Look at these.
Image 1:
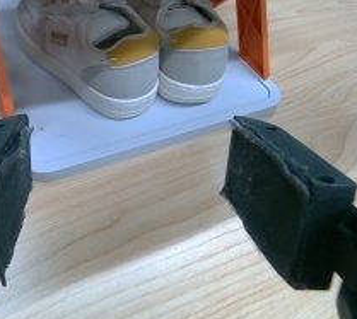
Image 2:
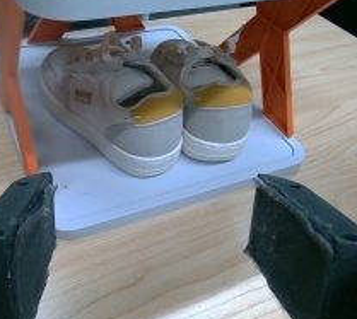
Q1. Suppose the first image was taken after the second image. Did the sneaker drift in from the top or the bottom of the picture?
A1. the bottom

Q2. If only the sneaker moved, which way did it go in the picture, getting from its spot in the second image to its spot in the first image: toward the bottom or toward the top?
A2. toward the top

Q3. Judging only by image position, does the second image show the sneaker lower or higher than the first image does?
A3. lower

